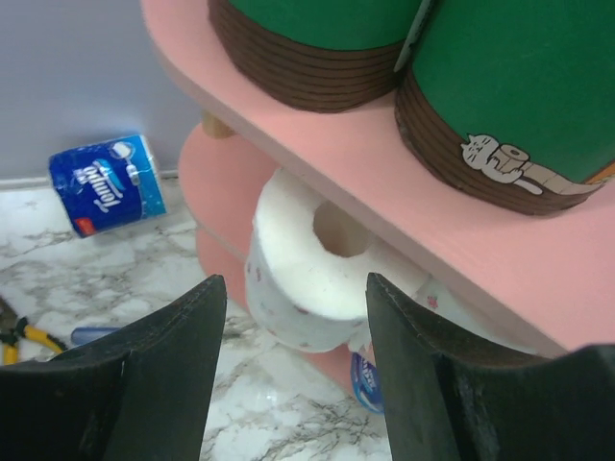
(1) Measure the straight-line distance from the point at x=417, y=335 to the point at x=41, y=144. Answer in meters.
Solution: 0.553 m
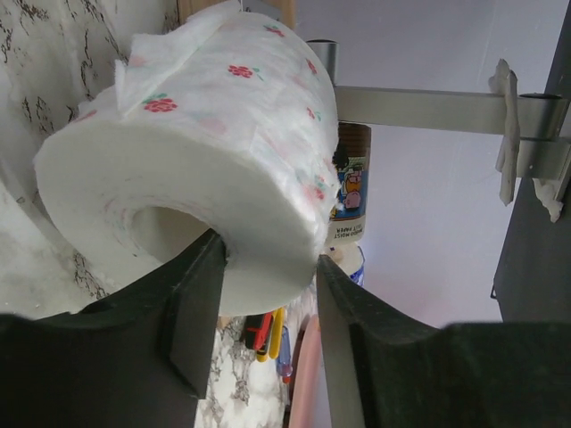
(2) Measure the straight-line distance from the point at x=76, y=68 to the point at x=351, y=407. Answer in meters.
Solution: 0.176 m
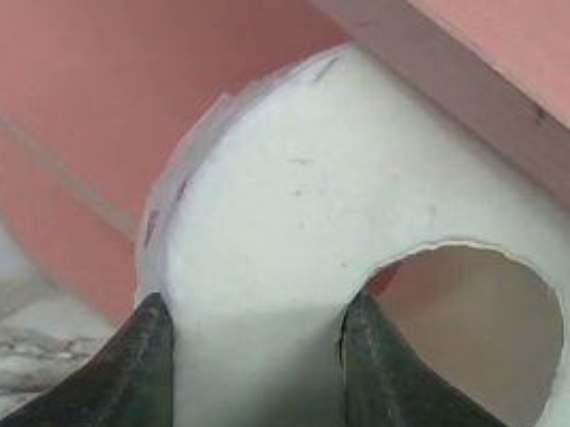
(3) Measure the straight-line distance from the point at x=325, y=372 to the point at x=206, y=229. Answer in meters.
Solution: 0.032 m
